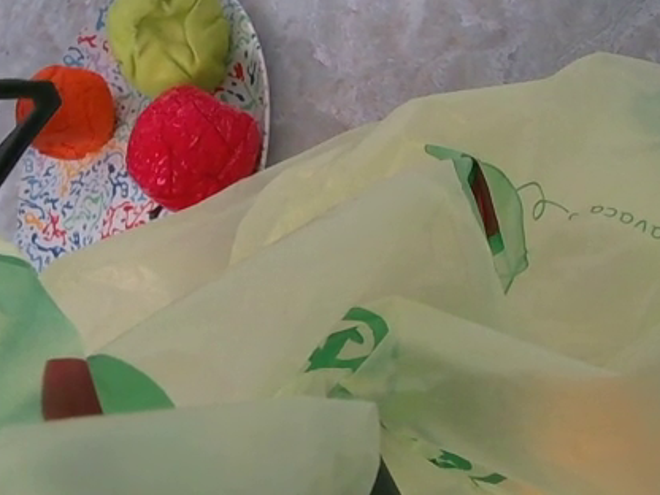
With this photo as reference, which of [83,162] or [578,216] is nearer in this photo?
[578,216]

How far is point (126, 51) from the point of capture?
1.034 feet

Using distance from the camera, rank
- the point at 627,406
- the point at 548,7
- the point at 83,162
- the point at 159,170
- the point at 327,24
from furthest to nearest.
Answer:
the point at 83,162
the point at 327,24
the point at 159,170
the point at 548,7
the point at 627,406

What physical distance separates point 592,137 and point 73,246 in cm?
34.4

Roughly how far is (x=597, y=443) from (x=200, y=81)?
259 millimetres

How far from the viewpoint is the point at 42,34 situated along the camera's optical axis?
511 millimetres

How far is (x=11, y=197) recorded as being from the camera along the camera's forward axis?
19.69 inches

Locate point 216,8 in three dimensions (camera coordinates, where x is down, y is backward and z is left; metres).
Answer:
(-0.130, -0.329, 0.062)

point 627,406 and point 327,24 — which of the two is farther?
point 327,24

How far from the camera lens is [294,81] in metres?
0.33

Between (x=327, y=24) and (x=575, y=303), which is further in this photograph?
(x=327, y=24)

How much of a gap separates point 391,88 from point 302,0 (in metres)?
0.09

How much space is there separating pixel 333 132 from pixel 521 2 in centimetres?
10.5

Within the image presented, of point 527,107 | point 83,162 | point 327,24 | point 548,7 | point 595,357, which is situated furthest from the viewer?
point 83,162

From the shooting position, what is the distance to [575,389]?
160 millimetres

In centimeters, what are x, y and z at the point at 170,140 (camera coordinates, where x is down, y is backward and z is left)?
(-5.0, -28.7, 7.5)

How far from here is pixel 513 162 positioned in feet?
0.69

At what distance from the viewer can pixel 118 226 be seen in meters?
0.40

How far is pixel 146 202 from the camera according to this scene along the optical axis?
0.38m

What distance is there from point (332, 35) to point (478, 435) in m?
0.23

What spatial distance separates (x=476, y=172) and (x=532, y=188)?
0.078 ft

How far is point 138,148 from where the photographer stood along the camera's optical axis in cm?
29.6

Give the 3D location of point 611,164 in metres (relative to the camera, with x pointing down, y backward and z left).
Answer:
(-0.028, -0.206, -0.093)
